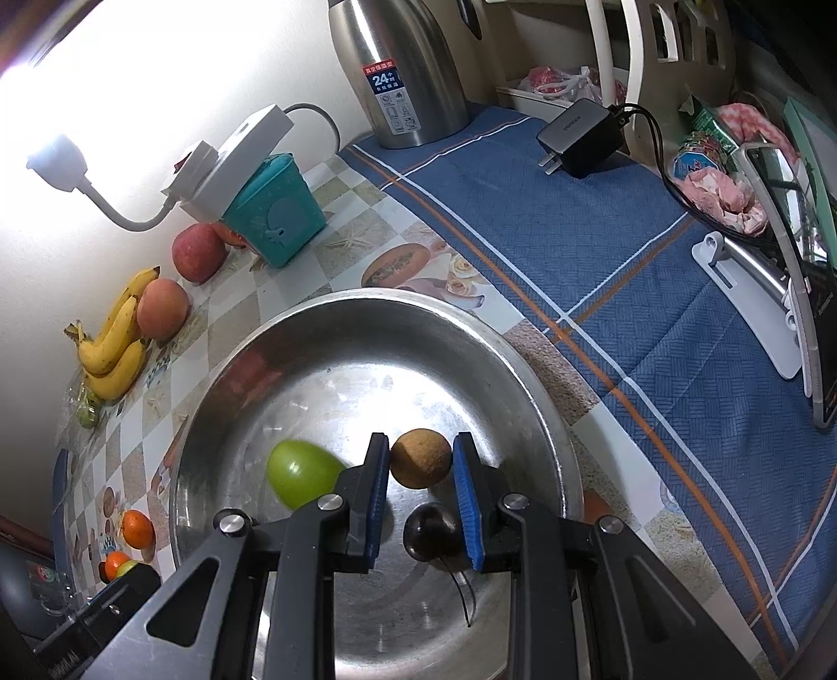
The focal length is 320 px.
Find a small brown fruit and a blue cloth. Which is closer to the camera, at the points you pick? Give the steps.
Small brown fruit: at (421, 458), depth ≈ 12.4 cm
Blue cloth: at (602, 251), depth ≈ 17.4 cm
Comparison: 12.4 < 17.4
Answer: small brown fruit
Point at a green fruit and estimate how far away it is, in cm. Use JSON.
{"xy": [299, 474], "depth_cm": 13.5}
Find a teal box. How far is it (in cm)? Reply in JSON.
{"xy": [274, 218], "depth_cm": 23.8}
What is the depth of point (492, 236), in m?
0.207
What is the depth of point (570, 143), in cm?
18.7
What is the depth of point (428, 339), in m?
0.161
